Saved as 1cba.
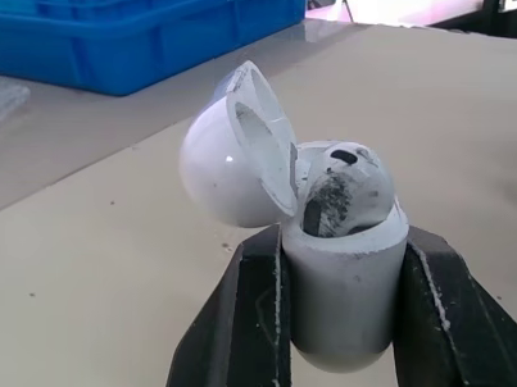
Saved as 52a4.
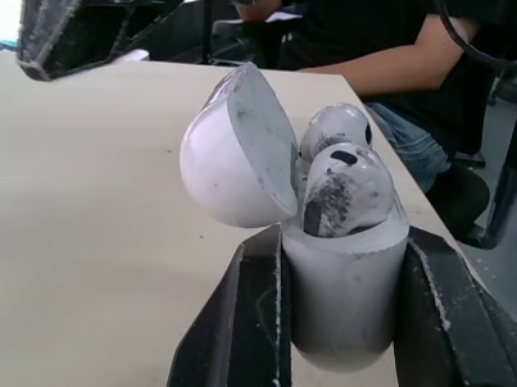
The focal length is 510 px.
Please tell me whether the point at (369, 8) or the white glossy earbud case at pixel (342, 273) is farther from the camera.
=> point at (369, 8)
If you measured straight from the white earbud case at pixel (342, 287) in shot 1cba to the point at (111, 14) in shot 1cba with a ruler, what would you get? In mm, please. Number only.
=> 386
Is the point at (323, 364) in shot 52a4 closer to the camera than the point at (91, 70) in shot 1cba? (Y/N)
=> Y
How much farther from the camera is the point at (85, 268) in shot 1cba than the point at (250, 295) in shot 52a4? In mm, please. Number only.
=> 147
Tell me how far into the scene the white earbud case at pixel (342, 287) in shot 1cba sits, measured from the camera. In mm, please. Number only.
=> 72
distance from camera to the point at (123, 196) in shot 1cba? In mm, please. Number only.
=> 271
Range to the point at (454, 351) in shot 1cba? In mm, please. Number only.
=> 59
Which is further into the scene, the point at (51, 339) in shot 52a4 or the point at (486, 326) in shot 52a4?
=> point at (51, 339) in shot 52a4
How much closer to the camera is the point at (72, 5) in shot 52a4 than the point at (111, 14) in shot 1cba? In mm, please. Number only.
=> 309
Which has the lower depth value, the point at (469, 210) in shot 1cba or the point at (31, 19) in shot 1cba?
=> point at (469, 210) in shot 1cba
